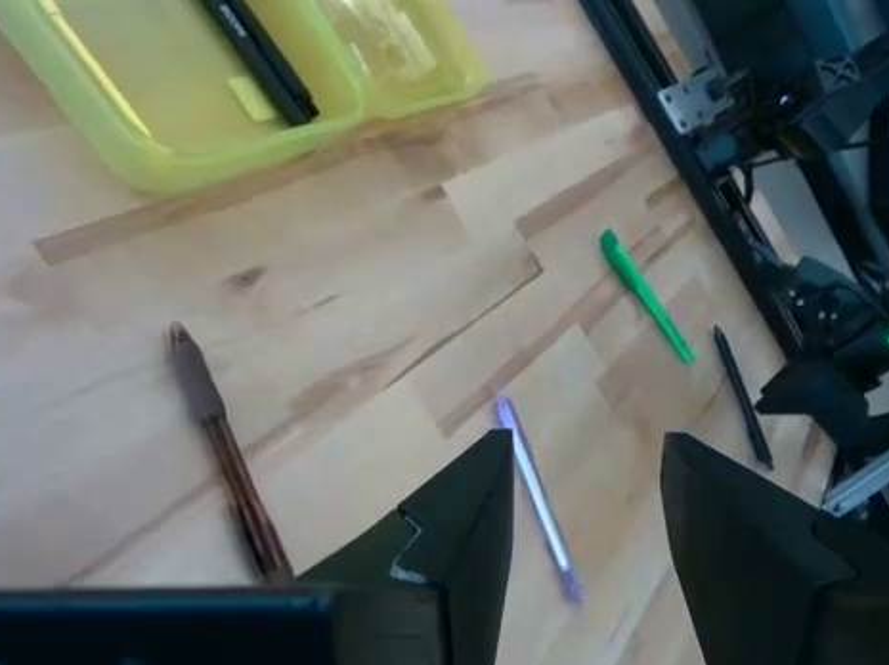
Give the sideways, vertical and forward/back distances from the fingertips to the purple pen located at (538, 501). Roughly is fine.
left 1 cm, then down 16 cm, then forward 22 cm
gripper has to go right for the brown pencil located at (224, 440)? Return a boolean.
false
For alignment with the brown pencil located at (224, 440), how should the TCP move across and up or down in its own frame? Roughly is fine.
left 14 cm, then down 7 cm
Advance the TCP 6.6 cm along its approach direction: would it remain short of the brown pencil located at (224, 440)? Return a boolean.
true
